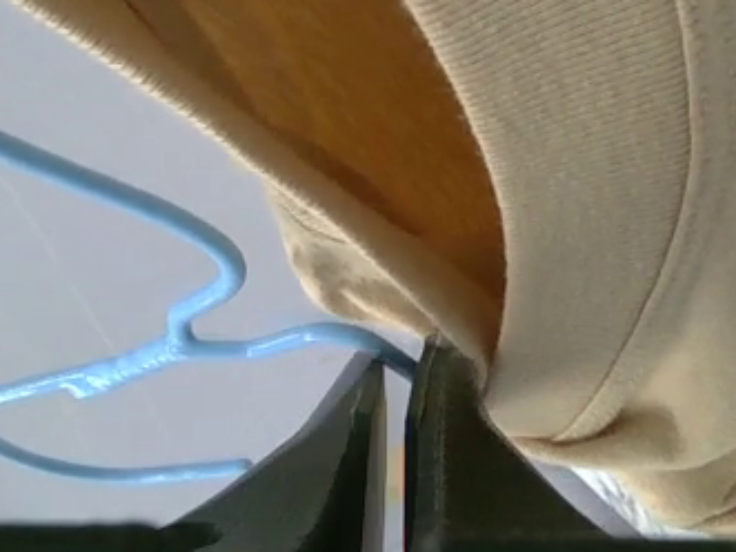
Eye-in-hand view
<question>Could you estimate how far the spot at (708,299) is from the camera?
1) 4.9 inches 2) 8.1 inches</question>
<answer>1) 4.9 inches</answer>
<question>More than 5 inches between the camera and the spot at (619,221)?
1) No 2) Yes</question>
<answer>1) No</answer>
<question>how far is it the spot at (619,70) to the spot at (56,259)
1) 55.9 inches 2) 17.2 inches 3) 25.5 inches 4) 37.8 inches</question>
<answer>2) 17.2 inches</answer>
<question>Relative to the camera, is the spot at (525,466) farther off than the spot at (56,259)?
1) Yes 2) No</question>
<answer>2) No</answer>
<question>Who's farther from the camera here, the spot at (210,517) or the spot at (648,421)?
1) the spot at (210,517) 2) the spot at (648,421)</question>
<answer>2) the spot at (648,421)</answer>
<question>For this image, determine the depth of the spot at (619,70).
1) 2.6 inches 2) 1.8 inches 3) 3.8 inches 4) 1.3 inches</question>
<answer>3) 3.8 inches</answer>
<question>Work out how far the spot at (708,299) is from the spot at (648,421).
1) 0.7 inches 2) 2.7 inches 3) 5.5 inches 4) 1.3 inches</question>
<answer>4) 1.3 inches</answer>
